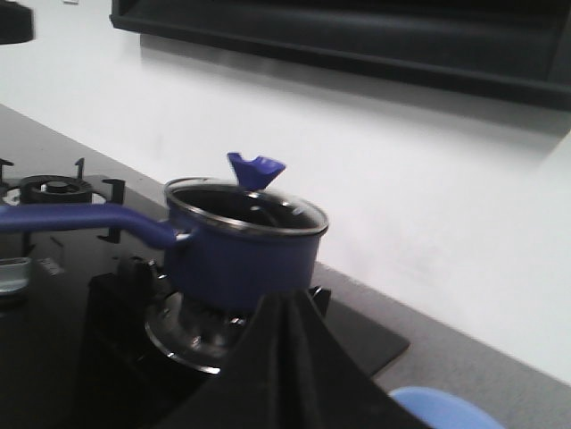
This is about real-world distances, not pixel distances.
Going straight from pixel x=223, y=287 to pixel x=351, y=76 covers 40.5 cm.
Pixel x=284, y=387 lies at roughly 8.9 cm from the camera.
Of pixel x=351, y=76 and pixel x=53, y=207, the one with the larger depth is pixel x=351, y=76.
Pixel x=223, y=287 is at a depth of 39.1 cm.
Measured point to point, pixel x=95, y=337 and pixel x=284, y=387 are 39.6 cm apart.
